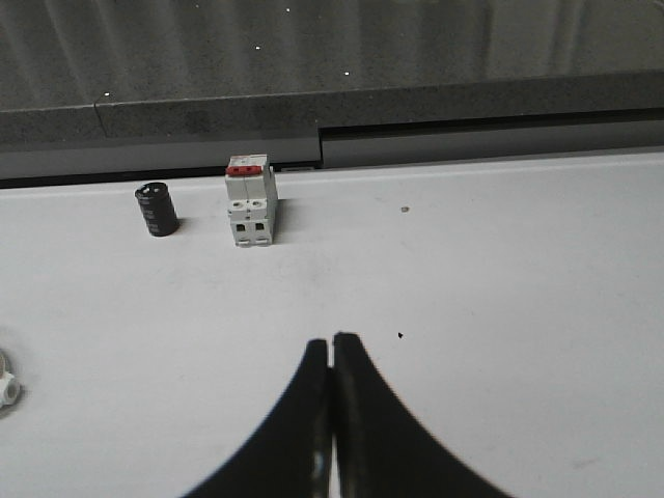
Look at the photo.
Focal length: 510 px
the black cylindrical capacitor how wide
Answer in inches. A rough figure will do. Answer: Approximately 1in
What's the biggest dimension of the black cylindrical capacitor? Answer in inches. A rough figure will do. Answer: Approximately 2in
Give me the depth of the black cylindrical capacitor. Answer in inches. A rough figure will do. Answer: Approximately 19in
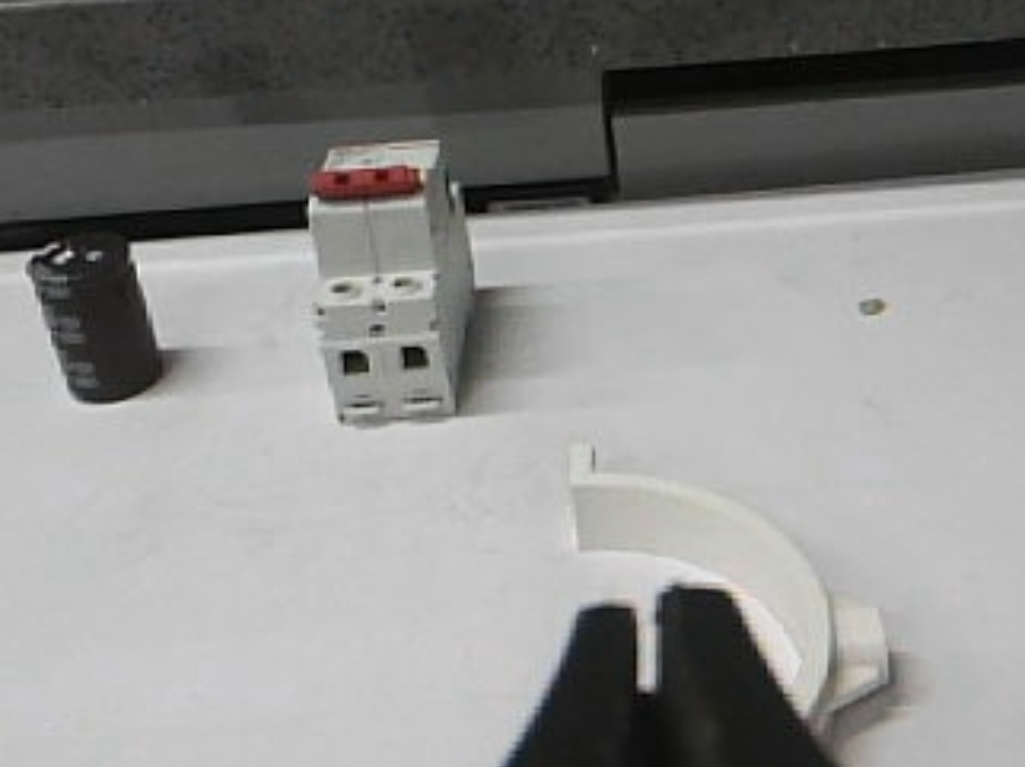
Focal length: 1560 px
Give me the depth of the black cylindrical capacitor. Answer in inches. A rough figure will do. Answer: Approximately 19in
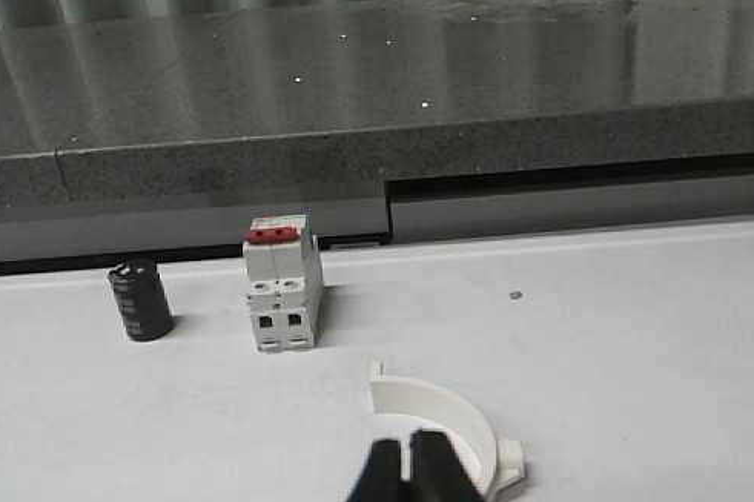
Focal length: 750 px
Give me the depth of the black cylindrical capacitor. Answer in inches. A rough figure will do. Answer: Approximately 19in
